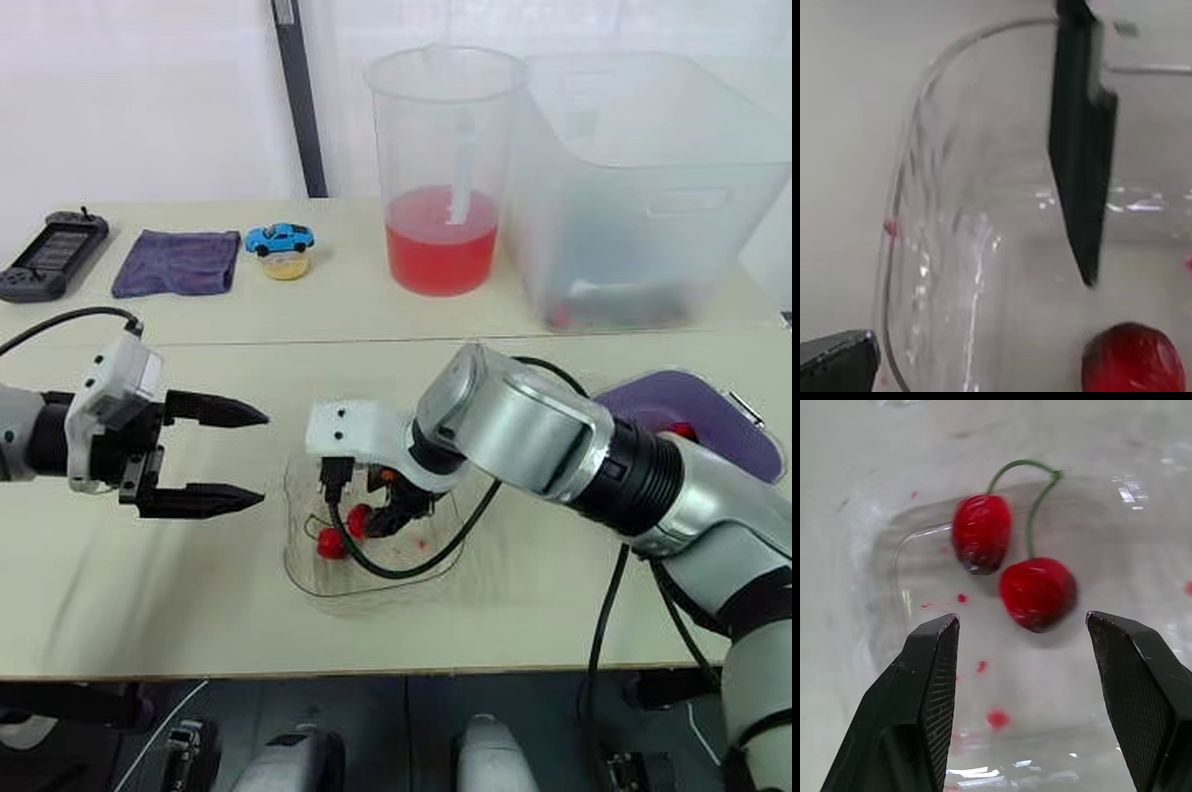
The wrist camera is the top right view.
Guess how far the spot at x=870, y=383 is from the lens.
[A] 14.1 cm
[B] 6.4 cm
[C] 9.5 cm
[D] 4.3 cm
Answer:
[C] 9.5 cm
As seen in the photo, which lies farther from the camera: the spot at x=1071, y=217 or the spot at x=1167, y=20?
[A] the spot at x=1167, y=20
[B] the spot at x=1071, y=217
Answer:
[B] the spot at x=1071, y=217
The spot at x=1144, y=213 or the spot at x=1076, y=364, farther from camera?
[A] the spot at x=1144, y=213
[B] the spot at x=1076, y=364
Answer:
[A] the spot at x=1144, y=213
